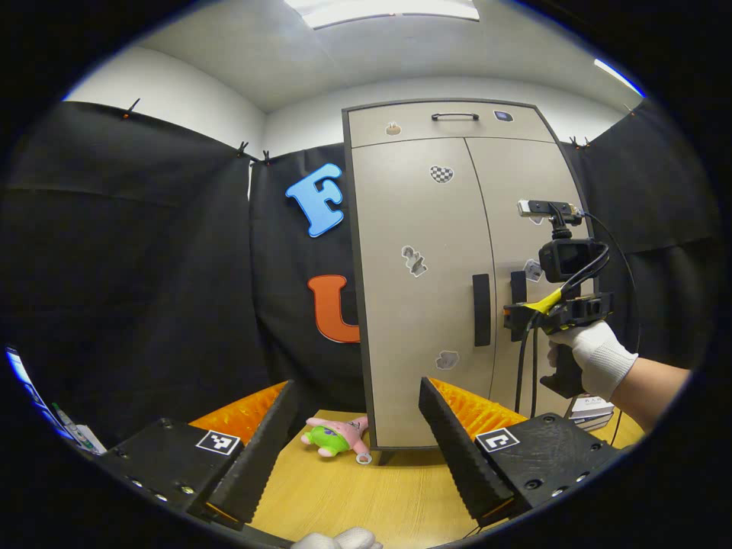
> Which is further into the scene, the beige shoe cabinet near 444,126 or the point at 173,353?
The point at 173,353.
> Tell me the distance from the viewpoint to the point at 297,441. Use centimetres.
64.8 centimetres.
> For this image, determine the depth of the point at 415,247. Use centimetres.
43.8 centimetres.
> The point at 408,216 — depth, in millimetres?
441 millimetres.
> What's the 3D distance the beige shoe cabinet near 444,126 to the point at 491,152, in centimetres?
12.2 centimetres.
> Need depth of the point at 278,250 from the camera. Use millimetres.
957 millimetres.
